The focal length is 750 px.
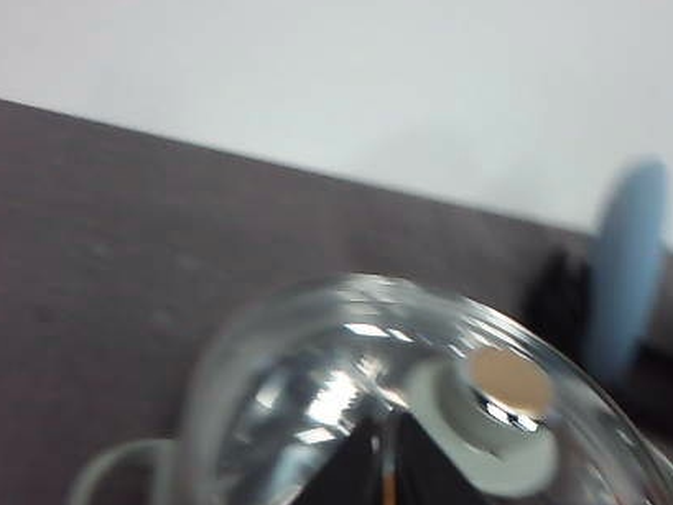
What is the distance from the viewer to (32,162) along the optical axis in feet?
2.212

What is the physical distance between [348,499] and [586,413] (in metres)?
0.343

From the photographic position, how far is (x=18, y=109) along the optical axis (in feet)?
2.414

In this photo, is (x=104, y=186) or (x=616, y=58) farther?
(x=616, y=58)

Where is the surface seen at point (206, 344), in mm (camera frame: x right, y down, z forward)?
(-95, 68, 557)

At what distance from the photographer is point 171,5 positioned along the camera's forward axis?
2.304 feet

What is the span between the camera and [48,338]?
0.516m

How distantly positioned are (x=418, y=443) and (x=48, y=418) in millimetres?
405

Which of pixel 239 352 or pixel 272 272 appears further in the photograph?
pixel 272 272

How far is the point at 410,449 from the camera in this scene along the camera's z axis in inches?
4.38

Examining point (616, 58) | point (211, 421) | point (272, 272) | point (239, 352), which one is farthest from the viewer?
point (616, 58)

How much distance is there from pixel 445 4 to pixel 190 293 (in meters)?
0.379

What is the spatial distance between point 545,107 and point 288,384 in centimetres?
55.4

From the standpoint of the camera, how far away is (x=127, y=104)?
2.483 ft

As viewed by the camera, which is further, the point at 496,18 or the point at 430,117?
the point at 430,117

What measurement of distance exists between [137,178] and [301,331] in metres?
0.378

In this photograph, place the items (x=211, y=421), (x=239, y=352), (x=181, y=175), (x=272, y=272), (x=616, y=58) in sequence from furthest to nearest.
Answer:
(x=616, y=58), (x=181, y=175), (x=272, y=272), (x=239, y=352), (x=211, y=421)

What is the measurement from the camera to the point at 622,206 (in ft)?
1.948

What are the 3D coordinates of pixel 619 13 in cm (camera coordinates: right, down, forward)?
(29.5, -24.9, 76.2)

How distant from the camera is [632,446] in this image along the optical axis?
15.21 inches

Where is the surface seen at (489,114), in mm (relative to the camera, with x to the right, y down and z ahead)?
(169, -153, 816)

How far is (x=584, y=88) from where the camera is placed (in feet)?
2.660

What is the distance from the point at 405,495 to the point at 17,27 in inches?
27.77
